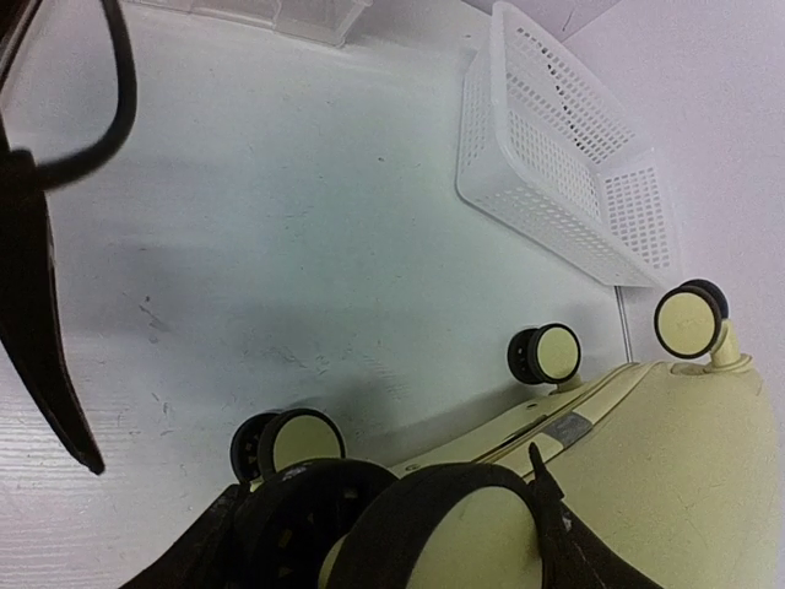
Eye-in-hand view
If the cream-and-black wheel at (301, 435) were knocked directly away from the cream caster wheel at (543, 355), would it slide toward the right or left edge of the picture?
A: left
B: right
=> A
Scanning the image left to right, which of the cream-and-black wheel at (301, 435) or the cream caster wheel at (543, 355) would the arm reach last?
A: the cream-and-black wheel
B: the cream caster wheel
=> B
Which of the cream caster wheel at (543, 355) or the cream-and-black wheel at (301, 435) could the wrist camera touch with a shorter straight move?
A: the cream-and-black wheel
B: the cream caster wheel
=> A
